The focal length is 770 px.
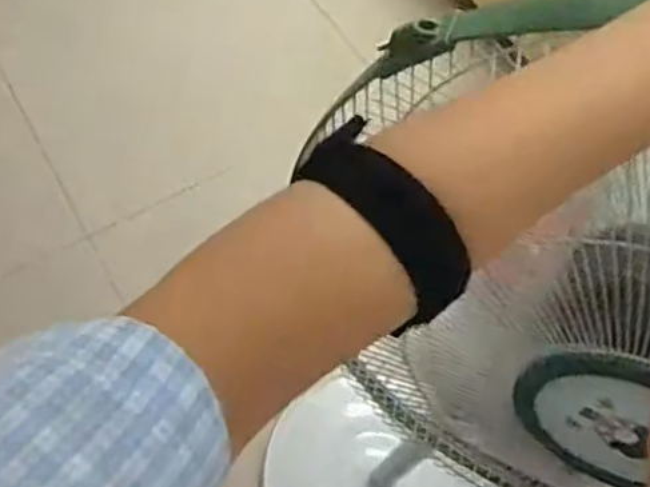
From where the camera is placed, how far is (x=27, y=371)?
0.244 metres

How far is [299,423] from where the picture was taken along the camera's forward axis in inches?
59.66

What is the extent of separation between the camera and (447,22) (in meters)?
0.410

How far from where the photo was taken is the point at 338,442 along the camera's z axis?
1.530 metres

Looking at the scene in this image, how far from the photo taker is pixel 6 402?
0.240 m

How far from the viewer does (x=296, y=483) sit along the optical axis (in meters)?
1.497

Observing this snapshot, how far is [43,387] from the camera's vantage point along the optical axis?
0.245 metres

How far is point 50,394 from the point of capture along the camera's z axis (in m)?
0.246

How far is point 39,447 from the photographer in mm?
240
